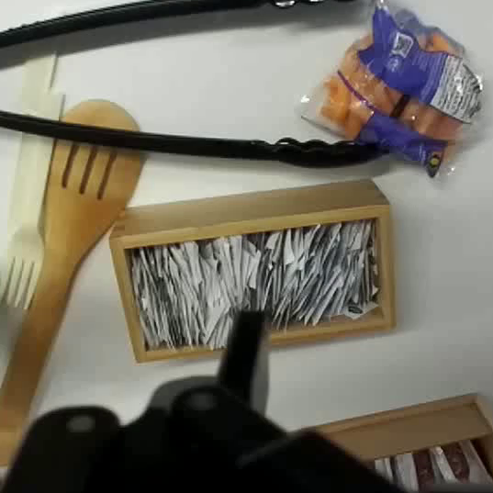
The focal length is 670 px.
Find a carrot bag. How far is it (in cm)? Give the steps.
Position in the image: (395, 99)
Edge pixels: (344, 55), (461, 132)
Span in pixels = √((461 − 344)² + (132 − 55)²) = 140 px
Physical span ≈ 9.3 cm
Distance = focal length × physical span / span in pixels = 670 × 9.3 / 140 = 44.5 cm
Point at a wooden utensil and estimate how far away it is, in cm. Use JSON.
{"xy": [93, 177], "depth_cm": 45.6}
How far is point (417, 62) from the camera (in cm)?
42.8
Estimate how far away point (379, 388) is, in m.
0.556
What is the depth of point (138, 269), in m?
0.430
